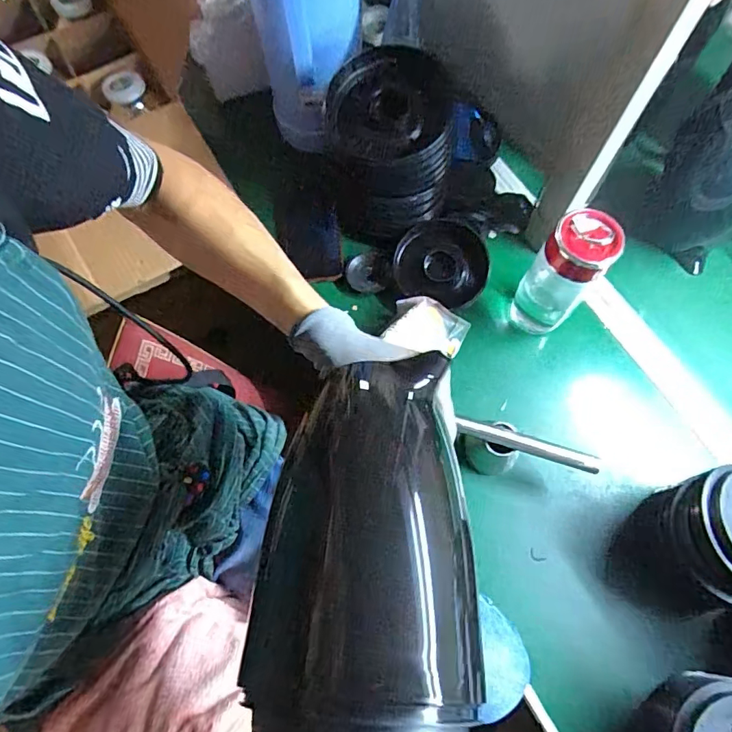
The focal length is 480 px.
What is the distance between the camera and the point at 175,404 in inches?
18.98

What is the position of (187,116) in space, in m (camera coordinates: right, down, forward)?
(-0.252, -0.352, 0.682)

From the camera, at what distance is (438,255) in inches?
24.76

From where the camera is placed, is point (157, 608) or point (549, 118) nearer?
point (157, 608)

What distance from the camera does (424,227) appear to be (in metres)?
0.628

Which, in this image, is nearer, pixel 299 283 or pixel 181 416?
pixel 299 283

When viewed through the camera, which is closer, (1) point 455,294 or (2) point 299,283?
(2) point 299,283

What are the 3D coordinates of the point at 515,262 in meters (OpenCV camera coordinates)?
(0.206, -0.142, 0.664)

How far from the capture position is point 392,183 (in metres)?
0.606

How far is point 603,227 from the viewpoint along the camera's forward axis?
475 millimetres

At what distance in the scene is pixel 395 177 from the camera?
23.44 inches

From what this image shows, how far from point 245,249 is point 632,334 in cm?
52.8

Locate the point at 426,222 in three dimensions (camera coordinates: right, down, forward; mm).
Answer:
(78, -186, 625)

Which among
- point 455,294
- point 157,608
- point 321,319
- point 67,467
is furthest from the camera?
point 455,294

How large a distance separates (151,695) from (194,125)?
68.3 centimetres

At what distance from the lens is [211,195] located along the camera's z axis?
0.378 meters

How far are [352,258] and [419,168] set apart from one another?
14.7cm

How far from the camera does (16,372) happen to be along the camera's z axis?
230 mm

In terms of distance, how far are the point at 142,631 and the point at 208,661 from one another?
0.214 feet

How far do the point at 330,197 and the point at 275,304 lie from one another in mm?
359

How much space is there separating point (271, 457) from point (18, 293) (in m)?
0.307

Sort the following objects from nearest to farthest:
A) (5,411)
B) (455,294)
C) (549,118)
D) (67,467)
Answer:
(5,411) → (67,467) → (455,294) → (549,118)

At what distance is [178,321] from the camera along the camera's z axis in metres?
0.838
